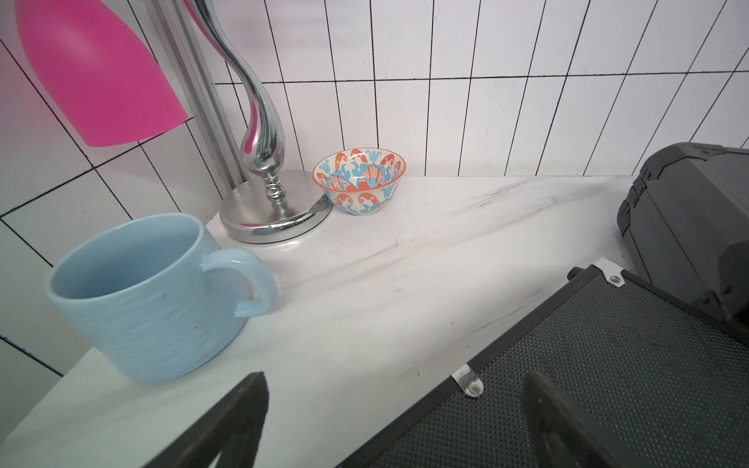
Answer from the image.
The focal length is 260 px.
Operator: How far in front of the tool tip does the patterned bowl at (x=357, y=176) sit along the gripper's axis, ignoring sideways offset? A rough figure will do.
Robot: ~321 mm.
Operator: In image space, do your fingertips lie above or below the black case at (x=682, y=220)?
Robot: Below.
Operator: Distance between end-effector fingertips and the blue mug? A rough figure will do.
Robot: ~160 mm.
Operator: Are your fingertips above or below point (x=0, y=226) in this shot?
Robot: Below.
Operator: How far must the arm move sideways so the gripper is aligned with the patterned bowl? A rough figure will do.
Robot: Left: 35 mm.
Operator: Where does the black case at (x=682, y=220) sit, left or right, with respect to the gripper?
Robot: Right.
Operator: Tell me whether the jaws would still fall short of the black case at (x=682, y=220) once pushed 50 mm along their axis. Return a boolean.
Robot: True
